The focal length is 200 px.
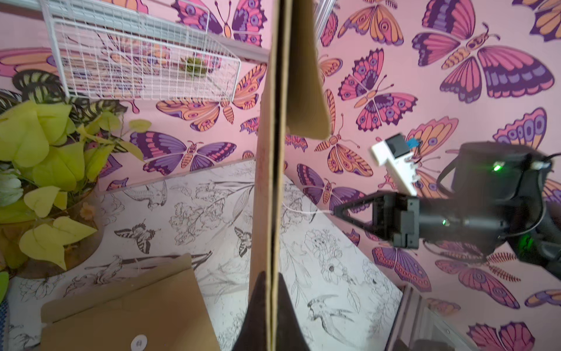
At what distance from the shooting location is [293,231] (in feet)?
2.187

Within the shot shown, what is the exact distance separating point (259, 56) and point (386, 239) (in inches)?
22.59

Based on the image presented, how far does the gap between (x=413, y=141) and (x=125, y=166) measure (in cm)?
83.0

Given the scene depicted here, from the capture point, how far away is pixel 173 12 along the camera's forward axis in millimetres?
423

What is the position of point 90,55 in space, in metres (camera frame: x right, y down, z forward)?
(-0.345, -0.209, 0.376)

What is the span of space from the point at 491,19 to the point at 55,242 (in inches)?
34.98

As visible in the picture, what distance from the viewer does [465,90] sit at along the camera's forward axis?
489 mm

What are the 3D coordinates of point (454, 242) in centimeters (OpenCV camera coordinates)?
(24.2, 8.7, 26.0)

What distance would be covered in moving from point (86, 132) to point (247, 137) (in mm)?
552

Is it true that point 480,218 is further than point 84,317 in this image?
No

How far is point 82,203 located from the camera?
36.5cm

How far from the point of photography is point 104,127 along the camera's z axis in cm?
34.4

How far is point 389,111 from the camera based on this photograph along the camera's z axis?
608mm

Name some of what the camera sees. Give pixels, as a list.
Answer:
- wire basket [137, 60]
- file bag [267, 151]

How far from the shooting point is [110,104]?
1.201 ft

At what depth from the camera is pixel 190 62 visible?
0.457 metres

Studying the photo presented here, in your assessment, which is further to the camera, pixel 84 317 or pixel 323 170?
pixel 323 170

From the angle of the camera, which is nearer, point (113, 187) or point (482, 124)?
point (482, 124)
